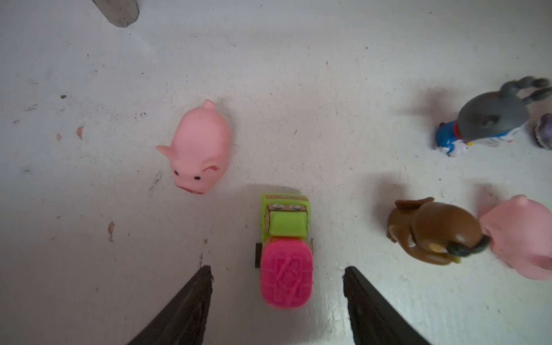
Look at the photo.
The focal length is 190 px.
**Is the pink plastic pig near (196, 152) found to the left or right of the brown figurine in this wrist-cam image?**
left

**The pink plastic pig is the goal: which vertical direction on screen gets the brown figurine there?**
up

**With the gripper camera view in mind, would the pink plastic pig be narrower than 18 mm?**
no

